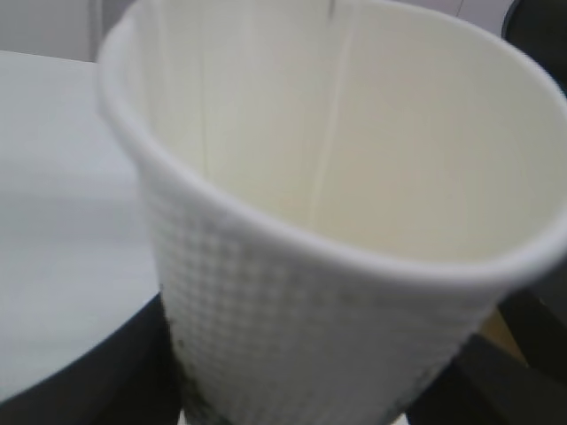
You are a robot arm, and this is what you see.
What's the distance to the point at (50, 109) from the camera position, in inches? Approximately 14.9 inches.
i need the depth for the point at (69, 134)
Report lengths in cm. Approximately 35.6 centimetres.
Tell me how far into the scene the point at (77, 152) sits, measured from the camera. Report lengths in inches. Approximately 13.3 inches.
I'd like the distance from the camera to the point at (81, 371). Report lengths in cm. Approximately 6.7 centimetres.
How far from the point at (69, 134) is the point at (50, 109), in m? Approximately 0.042 metres.
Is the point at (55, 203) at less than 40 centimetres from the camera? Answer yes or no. Yes.
